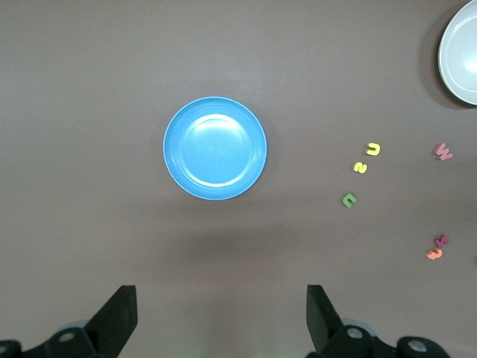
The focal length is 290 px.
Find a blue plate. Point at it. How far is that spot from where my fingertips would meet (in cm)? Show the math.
Where the fingertips would meet: at (222, 291), depth ≈ 16.4 cm
Blue plate: at (214, 137), depth ≈ 56.5 cm
Forward = object depth − fingertip depth = 56.5 − 16.4 = 40.1 cm
Right of the fingertips ≈ -4.1 cm
Down from the fingertips ≈ -14.9 cm
Total distance = √(forward² + right² + down²) = √(40.1² + (-4.1)² + (-14.9)²) = 43.0 cm
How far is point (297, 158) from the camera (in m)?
0.581
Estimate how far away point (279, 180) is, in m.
0.588
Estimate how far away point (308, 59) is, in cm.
54.8
